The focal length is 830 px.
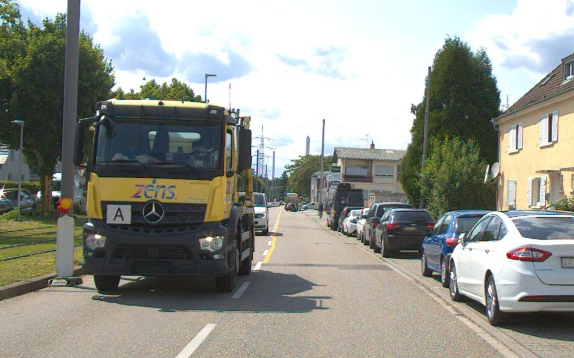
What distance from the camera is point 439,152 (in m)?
55.0

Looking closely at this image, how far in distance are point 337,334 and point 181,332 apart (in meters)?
1.86

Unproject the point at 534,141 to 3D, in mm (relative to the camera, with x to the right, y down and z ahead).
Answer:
(12270, -1772, 40152)

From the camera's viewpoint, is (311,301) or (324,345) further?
(311,301)

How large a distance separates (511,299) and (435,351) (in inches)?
70.3

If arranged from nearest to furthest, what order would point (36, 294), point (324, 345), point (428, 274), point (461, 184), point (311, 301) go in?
point (324, 345)
point (311, 301)
point (36, 294)
point (428, 274)
point (461, 184)

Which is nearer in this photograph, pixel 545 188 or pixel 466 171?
pixel 545 188

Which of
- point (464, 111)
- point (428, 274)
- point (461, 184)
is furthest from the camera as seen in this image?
point (464, 111)

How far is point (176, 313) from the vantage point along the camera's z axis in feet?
38.9

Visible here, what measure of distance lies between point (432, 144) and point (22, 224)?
29371 millimetres

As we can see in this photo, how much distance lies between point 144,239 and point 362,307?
3.75 meters

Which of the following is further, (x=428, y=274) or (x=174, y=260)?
(x=428, y=274)

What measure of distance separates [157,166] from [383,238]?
12.4 m

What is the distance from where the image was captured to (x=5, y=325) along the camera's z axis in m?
10.8

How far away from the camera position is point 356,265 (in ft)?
69.2

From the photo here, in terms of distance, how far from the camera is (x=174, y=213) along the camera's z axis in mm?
13968

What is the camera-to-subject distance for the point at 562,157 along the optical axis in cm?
3590

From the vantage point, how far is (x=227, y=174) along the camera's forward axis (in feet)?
46.7

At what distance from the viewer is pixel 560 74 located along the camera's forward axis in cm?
4135

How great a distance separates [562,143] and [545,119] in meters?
2.64

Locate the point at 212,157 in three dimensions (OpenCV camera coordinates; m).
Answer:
(-1.32, -0.37, 15.04)

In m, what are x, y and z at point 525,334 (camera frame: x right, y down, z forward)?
(2.89, 1.80, 9.78)

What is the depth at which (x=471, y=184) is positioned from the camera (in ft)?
163
